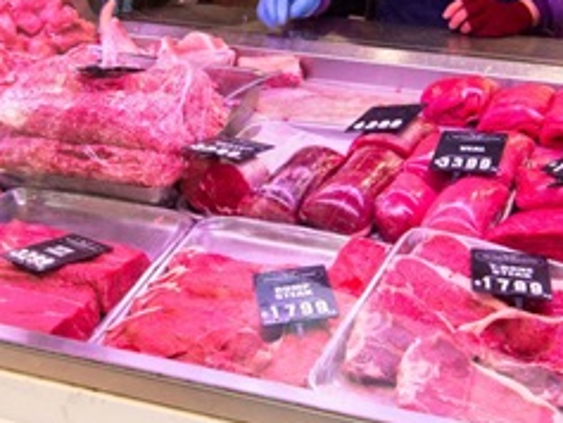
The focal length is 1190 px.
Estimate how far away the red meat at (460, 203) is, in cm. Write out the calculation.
Endpoints: (428, 208), (507, 208)
Actual size ≈ 14.2 cm
Apparent size = 507 - 428 = 79 px
Depth = focal length × actual size / apparent size = 1190 × 14.2 / 79 = 213.9 cm
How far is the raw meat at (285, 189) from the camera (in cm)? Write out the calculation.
Endpoints: (239, 214), (343, 155)
Actual size ≈ 23.0 cm
Apparent size = √((343 - 239)² + (214 - 155)²) = 120 px
Depth = focal length × actual size / apparent size = 1190 × 23.0 / 120 = 228.1 cm
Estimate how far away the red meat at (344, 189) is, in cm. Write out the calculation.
Endpoints: (372, 144), (328, 230)
Actual size ≈ 18.2 cm
Apparent size = √((372 - 328)² + (230 - 144)²) = 97 px
Depth = focal length × actual size / apparent size = 1190 × 18.2 / 97 = 223.3 cm
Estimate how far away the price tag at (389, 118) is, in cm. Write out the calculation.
Endpoints: (347, 129), (422, 105)
Actual size ≈ 16.6 cm
Apparent size = √((422 - 347)² + (129 - 105)²) = 79 px
Depth = focal length × actual size / apparent size = 1190 × 16.6 / 79 = 250.1 cm
